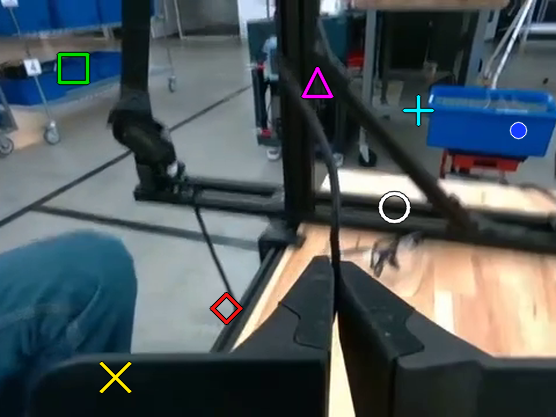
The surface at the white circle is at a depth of 0.53 meters.
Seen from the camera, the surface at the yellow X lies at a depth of 0.04 meters.
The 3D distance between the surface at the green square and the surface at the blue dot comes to 3.47 meters.
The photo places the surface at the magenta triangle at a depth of 0.44 meters.
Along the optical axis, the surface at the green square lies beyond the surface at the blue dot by 1.77 meters.
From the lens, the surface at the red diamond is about 1.43 meters away.
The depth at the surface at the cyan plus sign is 2.26 meters.
